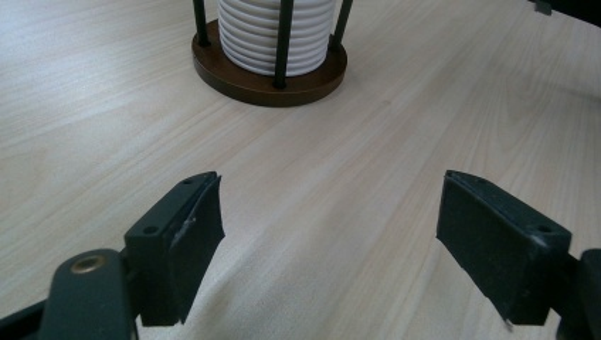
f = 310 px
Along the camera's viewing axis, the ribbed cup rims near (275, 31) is 6.8 inches out.
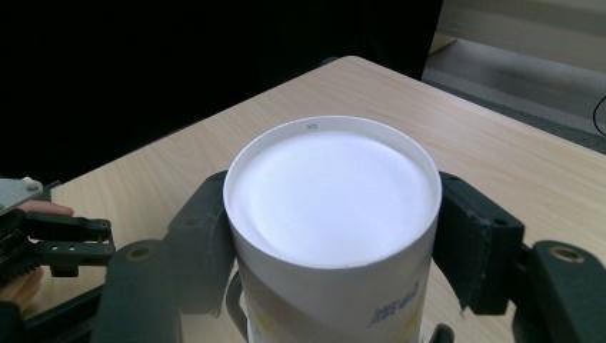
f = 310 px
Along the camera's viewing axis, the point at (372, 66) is 21.1 inches out.
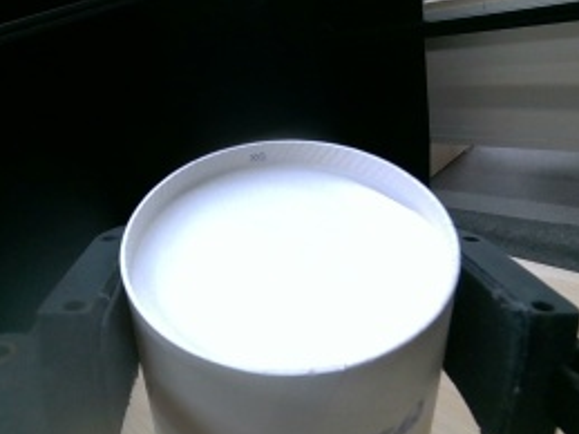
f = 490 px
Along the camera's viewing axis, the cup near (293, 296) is 3.0 inches out.
